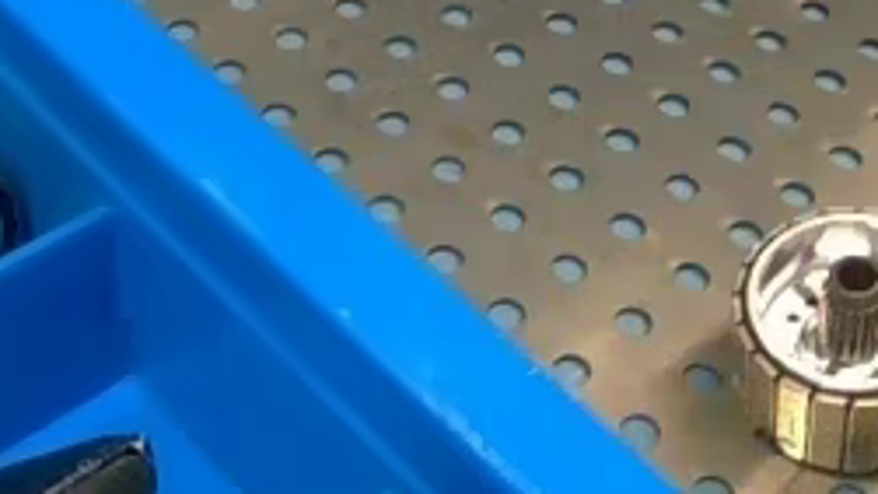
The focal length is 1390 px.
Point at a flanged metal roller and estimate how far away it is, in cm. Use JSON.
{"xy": [858, 313], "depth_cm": 20.6}
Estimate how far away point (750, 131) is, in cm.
26.1
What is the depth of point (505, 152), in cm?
25.2
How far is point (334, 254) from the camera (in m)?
0.147
